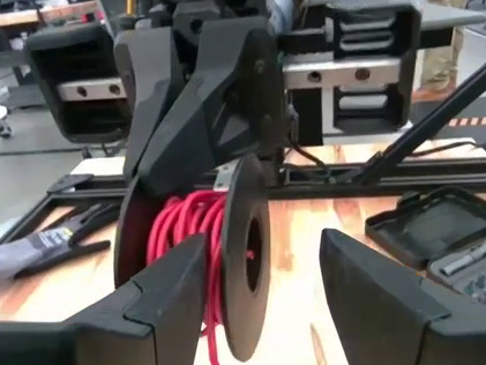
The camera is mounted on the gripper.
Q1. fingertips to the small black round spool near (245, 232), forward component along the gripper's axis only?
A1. 11 millimeters

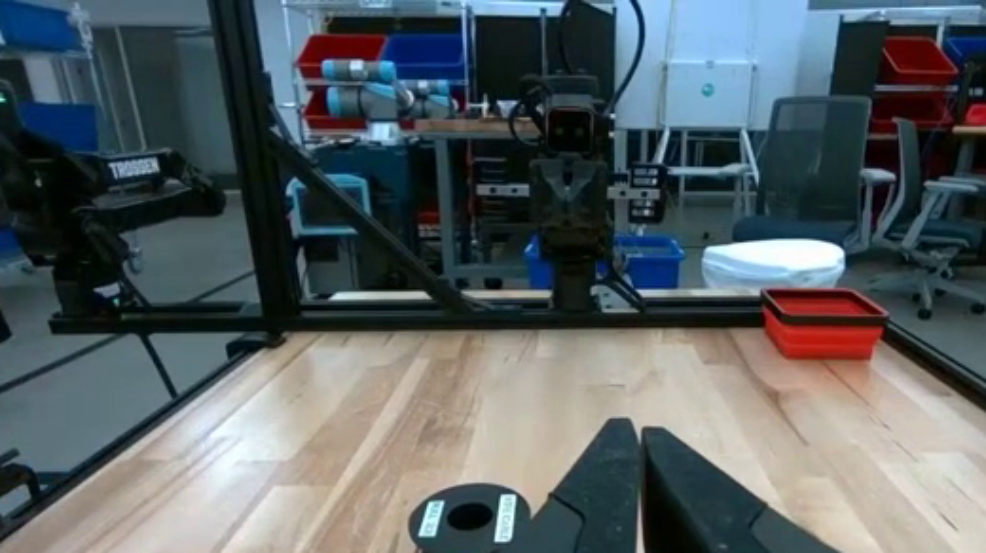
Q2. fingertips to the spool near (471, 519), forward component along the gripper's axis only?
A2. 197 millimeters

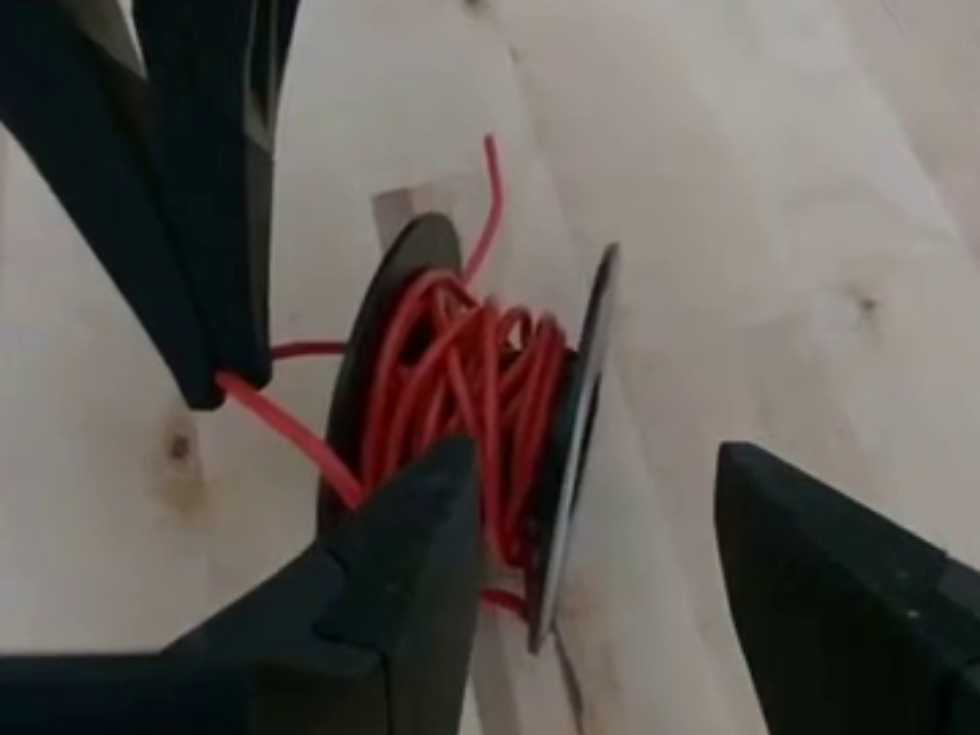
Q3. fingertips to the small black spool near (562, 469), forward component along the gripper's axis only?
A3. 32 millimeters

